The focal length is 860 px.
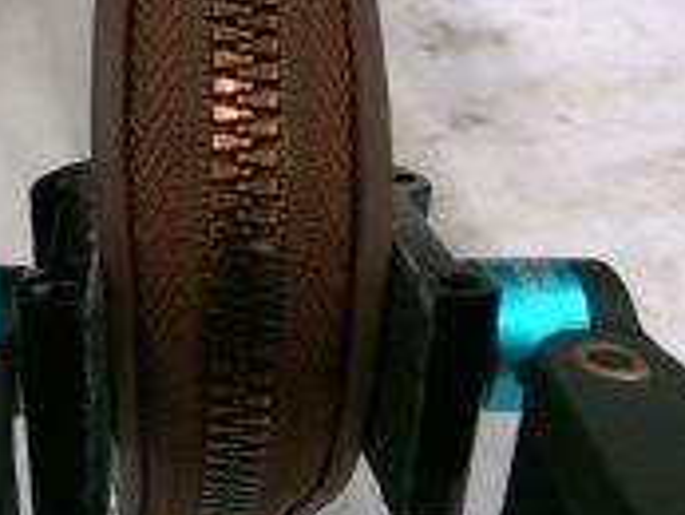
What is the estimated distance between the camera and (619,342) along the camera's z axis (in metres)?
0.084

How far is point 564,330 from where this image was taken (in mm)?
84

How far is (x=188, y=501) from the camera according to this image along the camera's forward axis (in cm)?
9.7

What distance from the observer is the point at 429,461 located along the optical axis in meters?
0.092

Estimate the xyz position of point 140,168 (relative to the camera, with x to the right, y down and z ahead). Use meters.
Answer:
(-0.020, -0.009, 0.085)

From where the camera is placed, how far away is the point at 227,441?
0.308 feet

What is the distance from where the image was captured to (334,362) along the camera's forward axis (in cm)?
9.5

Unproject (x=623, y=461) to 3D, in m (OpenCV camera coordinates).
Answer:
(0.020, 0.015, 0.068)

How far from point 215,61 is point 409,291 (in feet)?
0.099

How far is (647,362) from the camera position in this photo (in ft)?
0.267

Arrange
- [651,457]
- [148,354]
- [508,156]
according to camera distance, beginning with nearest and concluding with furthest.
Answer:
[651,457]
[148,354]
[508,156]

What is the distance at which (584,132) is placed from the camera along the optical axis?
21.0 cm

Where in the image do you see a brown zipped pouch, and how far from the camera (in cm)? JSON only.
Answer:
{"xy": [239, 176], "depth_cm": 8.5}

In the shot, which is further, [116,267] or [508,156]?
[508,156]

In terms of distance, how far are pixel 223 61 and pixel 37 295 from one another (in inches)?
1.14

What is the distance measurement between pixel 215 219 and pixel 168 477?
0.102ft

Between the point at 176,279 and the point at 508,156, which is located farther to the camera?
the point at 508,156
